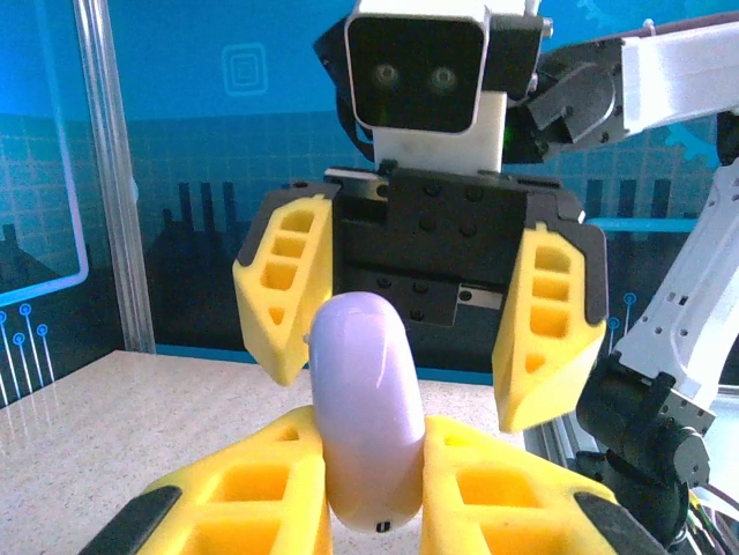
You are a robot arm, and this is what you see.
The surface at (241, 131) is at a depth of 73.7 centimeters.
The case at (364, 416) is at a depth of 7.7 centimeters.
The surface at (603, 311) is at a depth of 12.8 centimeters.
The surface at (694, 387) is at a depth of 33.5 centimeters.
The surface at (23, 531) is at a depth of 41.1 centimeters.
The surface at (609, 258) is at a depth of 65.6 centimeters.
